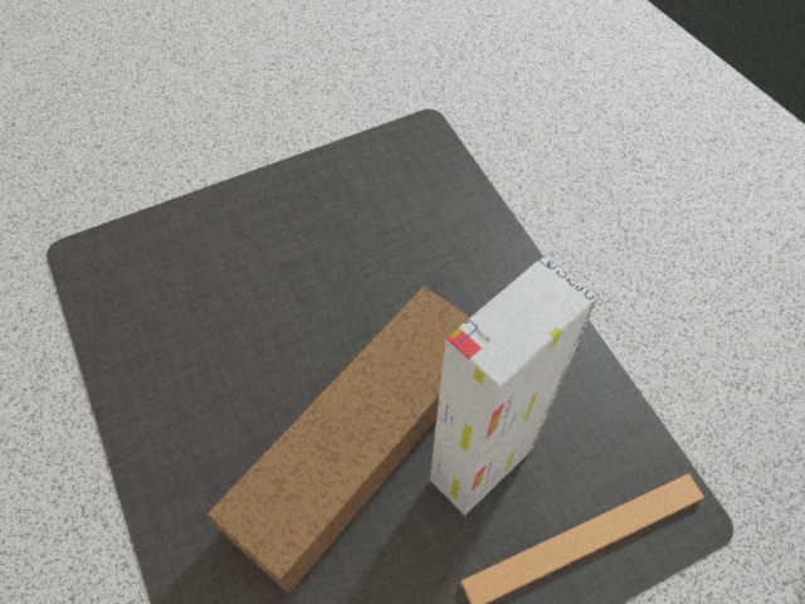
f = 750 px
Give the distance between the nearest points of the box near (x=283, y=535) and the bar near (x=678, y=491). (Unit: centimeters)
7.6 cm
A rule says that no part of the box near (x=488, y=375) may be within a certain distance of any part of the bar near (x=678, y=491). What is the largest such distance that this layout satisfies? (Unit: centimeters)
3.6 cm
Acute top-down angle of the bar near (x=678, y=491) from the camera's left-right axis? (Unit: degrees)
24°
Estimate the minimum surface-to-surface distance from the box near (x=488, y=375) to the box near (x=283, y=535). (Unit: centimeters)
2.2 cm
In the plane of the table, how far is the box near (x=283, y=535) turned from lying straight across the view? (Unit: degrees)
51°
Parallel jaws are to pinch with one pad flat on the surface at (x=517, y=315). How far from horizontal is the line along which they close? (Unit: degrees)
90°
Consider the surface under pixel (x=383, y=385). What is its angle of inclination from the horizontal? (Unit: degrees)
0°
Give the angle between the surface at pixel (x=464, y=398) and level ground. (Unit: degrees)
90°
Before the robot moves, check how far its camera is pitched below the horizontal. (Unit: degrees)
59°
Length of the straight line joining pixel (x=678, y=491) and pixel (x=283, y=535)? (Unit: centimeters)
24.9 cm
